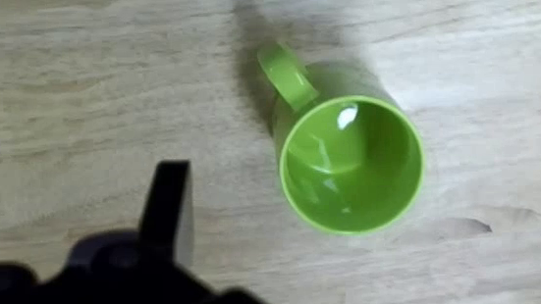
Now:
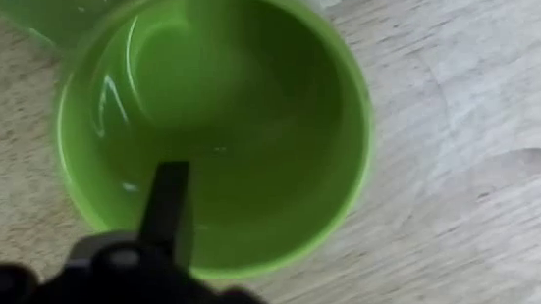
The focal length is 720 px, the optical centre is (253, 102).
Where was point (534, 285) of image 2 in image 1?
[452, 298]
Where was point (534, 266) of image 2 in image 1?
[456, 286]
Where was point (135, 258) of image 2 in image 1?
on the gripper
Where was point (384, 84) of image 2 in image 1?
hidden
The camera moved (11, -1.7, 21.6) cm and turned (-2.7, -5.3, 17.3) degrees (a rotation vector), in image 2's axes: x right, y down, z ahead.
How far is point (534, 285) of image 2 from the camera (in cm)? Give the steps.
In image 1: (452, 298)
Lens distortion: small
Corrected for the turn = (452, 298) rotated by (2.7, 5.3, -17.3) degrees = (569, 189)
Shift in y = 189 - 285 = -96 px
Pixels from centre = 189 - 102 = 87 px
Depth = (focal length × move down - pixels from centre × move ahead) / shift = (720 × (-1.7) - 87 × 21.6) / (-96) = (-1224 - 1879.2) / (-96) = -3103.2 / (-96) = 32.3 cm
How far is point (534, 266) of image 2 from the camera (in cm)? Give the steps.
In image 1: (456, 286)
Lens distortion: small
Corrected for the turn = (456, 286) rotated by (2.7, 5.3, -17.3) degrees = (569, 176)
Shift in y = 176 - 266 = -90 px
Pixels from centre = 176 - 102 = 74 px
Depth = (focal length × move down - pixels from centre × move ahead) / shift = (720 × (-1.7) - 74 × 21.6) / (-90) = (-1224 - 1598.4) / (-90) = -2822.4 / (-90) = 31.4 cm
